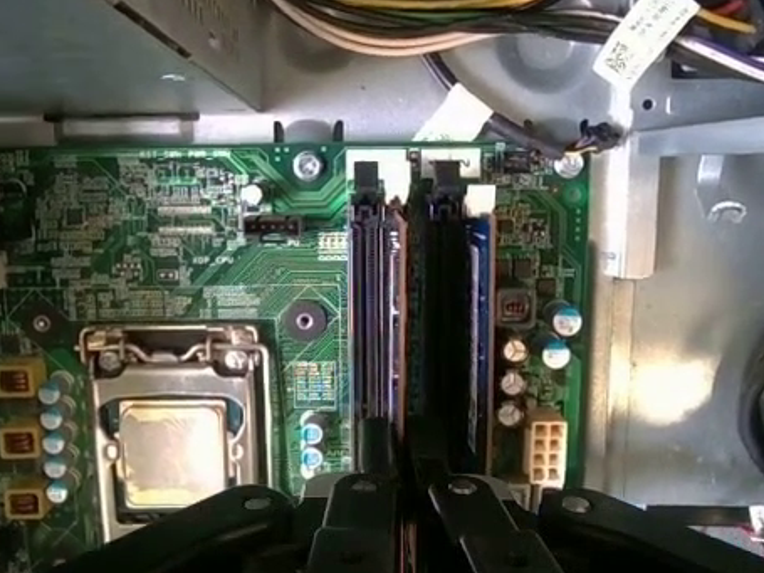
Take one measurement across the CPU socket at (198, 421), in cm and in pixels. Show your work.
Actual size: about 4.9 cm
Edges: (95, 434), (267, 414)
Size in pixels = sqrt((267 - 95)^2 + (434 - 414)^2) = 173 px
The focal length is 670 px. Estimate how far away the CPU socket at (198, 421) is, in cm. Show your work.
Distance = focal length * actual size / size in pixels = 670 * 4.9 / 173 = 19.0 cm
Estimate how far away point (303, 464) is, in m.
0.19
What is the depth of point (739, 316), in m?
0.21
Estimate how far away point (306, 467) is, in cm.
19.3
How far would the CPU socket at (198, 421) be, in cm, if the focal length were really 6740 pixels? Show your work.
Distance = focal length * actual size / size in pixels = 6740 * 4.9 / 173 = 190.9 cm
